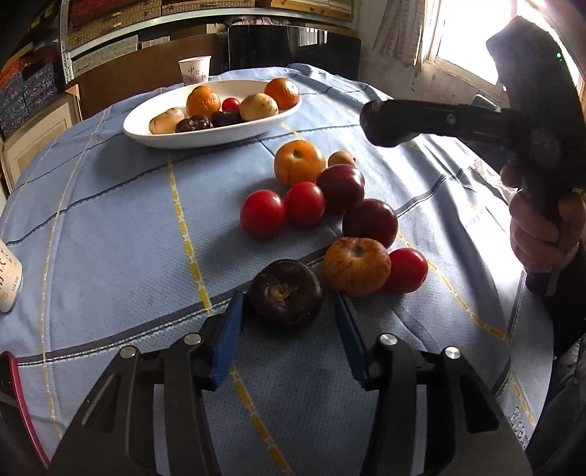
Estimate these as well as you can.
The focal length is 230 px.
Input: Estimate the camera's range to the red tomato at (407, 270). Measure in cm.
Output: The red tomato at (407, 270) sits about 12.3 cm away.
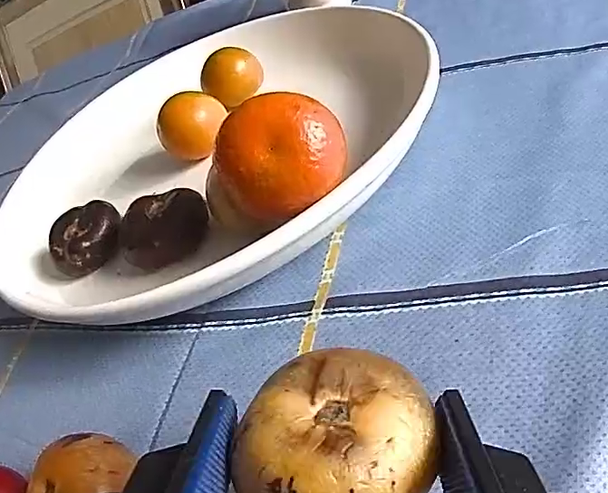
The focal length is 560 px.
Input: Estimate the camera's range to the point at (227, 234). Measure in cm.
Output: The point at (227, 234) sits about 23.8 cm away.
